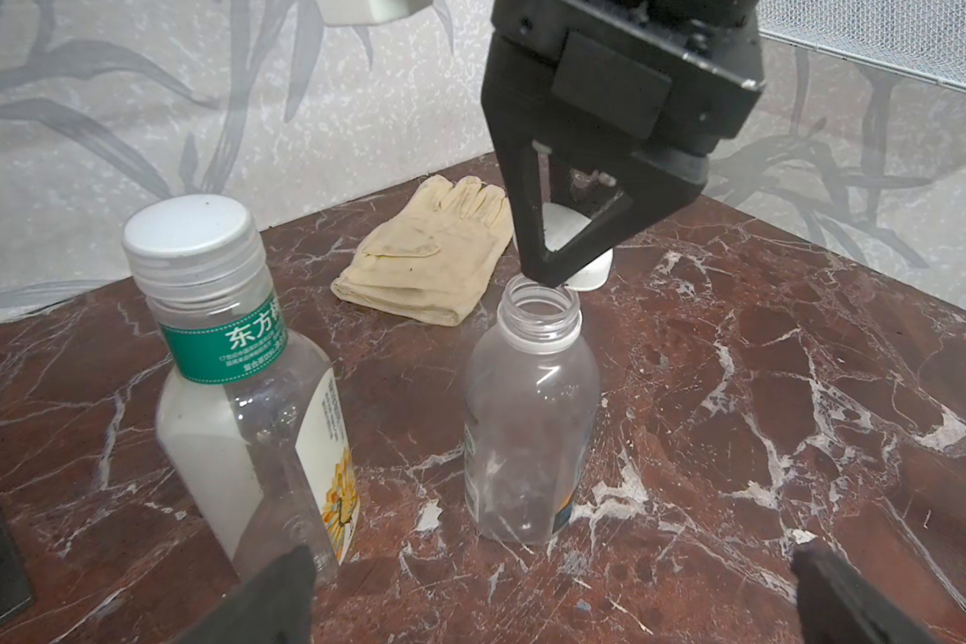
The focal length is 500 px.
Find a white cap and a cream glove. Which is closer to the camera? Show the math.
White cap: at (193, 248), depth ≈ 16.6 cm
Cream glove: at (423, 264), depth ≈ 50.6 cm
Comparison: 16.6 < 50.6
Closer: white cap
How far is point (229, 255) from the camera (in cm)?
17.5
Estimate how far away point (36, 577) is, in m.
0.269
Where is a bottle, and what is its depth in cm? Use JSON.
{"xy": [252, 435], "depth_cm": 20.4}
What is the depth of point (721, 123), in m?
0.116
